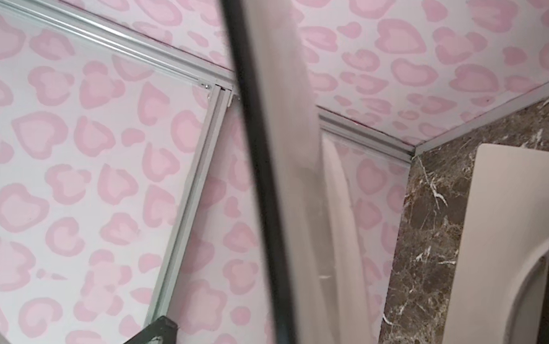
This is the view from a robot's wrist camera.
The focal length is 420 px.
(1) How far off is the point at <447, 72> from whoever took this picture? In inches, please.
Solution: 23.0 inches
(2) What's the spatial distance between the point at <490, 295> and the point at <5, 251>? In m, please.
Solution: 0.728 meters
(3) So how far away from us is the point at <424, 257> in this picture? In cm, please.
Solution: 66.4 centimeters
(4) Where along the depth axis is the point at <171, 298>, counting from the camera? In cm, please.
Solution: 71.4 centimeters
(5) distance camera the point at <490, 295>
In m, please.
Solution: 0.217 meters
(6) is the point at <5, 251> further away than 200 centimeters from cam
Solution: no
